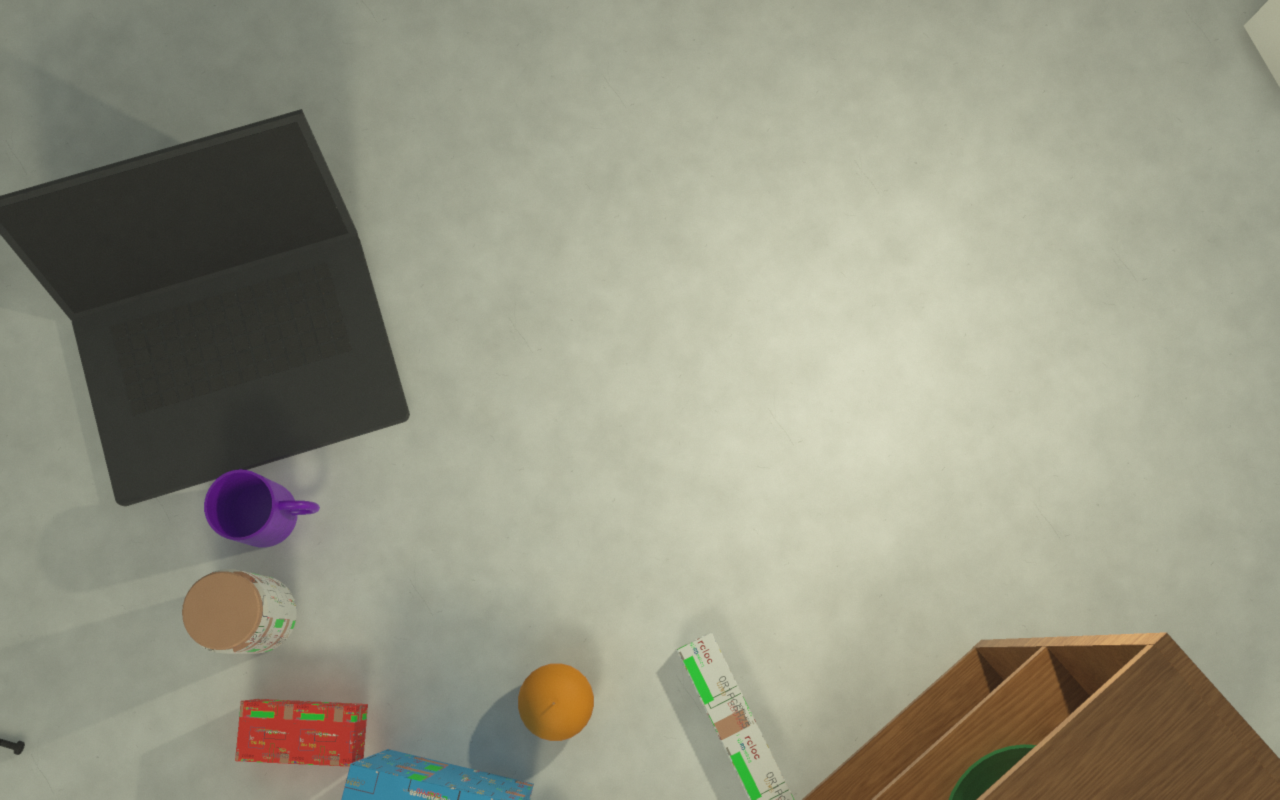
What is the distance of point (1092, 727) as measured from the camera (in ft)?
3.368

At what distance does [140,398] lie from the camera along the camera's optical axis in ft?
5.316

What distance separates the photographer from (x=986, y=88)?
1.709m

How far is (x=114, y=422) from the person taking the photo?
161.5 cm

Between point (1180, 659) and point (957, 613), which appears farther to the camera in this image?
point (957, 613)

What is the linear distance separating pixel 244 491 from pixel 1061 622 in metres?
0.953

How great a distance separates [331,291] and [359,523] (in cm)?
27.7

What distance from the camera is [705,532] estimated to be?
1609mm

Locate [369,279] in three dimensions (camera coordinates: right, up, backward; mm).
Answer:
(-321, 143, -1648)

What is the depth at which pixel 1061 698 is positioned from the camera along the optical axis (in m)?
1.297

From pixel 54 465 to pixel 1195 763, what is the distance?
4.124 feet

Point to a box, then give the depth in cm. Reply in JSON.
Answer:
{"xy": [301, 732], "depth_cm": 149.6}

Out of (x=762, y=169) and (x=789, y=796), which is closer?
(x=789, y=796)

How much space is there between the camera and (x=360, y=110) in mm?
1698

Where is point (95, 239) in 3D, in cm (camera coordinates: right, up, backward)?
(-60.3, 17.8, -153.9)

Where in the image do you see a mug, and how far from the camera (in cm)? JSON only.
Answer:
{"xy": [251, 507], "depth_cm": 160.6}

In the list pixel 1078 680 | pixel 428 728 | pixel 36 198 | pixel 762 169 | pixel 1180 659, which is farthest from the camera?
pixel 762 169

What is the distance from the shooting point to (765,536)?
1.608m

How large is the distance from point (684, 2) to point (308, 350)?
2.067 feet
